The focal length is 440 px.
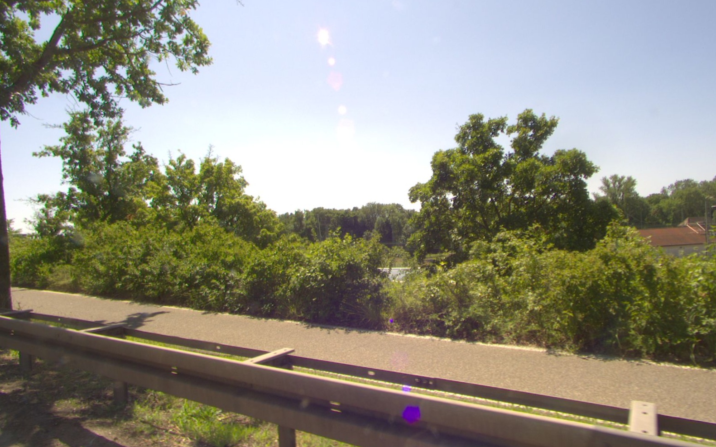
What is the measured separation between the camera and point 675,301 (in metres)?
4.90

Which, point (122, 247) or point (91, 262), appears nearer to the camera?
point (122, 247)

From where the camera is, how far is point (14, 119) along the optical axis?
7413mm

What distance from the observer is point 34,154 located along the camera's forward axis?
1635cm

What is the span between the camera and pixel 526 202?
490 inches

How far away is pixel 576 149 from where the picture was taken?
1086 cm

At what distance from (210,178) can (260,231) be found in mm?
2425

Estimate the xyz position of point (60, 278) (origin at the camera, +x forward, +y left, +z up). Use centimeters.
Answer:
(1328, 873, -157)

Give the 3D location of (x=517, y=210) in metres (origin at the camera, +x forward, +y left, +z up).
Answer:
(12.70, -4.61, 0.35)

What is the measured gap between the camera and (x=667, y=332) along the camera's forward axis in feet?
15.8

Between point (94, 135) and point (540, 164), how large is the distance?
1707 centimetres

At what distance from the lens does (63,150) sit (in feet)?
55.7

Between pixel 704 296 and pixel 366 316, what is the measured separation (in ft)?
13.8

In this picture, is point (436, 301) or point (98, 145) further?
point (98, 145)

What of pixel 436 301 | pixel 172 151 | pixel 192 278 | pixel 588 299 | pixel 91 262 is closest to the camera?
pixel 588 299

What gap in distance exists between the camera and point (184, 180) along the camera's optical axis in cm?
1397

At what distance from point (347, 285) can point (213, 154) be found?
9.65 metres

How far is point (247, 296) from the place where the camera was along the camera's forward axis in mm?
8254

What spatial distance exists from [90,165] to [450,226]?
14070 mm

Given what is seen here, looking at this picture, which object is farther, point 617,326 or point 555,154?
point 555,154

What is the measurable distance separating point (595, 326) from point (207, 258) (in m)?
7.49

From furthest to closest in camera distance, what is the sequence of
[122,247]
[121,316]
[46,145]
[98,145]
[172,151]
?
[98,145], [46,145], [172,151], [122,247], [121,316]

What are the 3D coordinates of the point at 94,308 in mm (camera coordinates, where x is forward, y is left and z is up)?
(9381, 5486, -1709)
